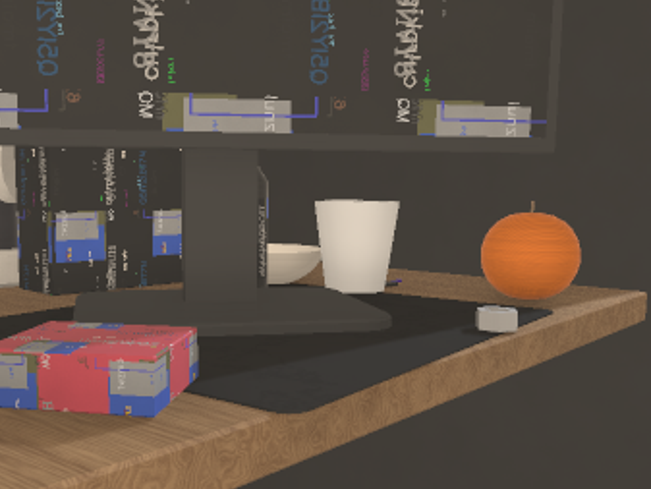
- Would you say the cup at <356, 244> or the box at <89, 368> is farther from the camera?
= cup
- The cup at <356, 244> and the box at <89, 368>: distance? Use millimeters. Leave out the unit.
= 411
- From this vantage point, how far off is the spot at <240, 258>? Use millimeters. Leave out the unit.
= 594
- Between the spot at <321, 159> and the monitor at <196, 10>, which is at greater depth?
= spot at <321, 159>
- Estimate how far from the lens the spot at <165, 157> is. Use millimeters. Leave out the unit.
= 765
